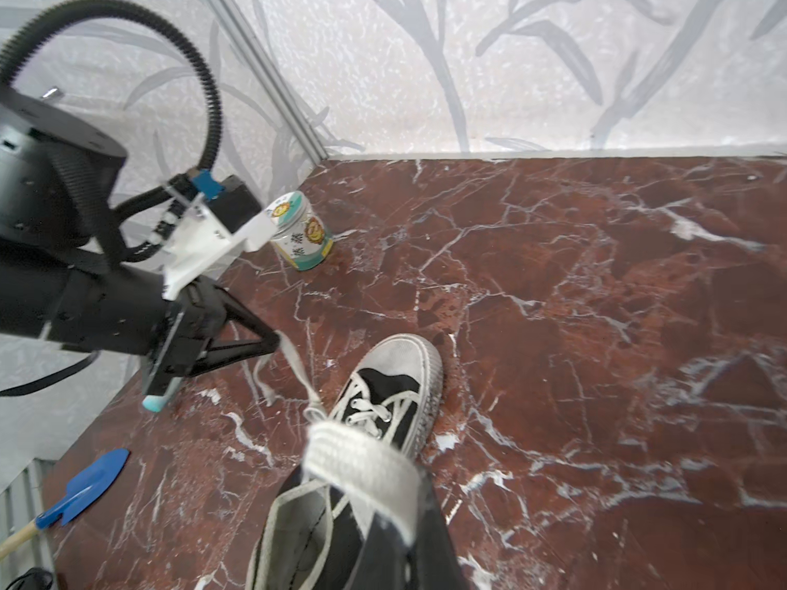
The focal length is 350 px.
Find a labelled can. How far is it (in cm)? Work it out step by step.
Pixel: (303, 239)
Endpoints: (274, 246), (318, 217)
Apparent span = √((318 − 274)² + (246 − 217)²) = 53 px
Real span ≈ 7.7 cm
Depth = focal length × real span / apparent span = 350 × 7.7 / 53 = 50.8 cm
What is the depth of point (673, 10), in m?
0.34
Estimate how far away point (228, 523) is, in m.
0.35
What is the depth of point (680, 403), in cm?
25.8
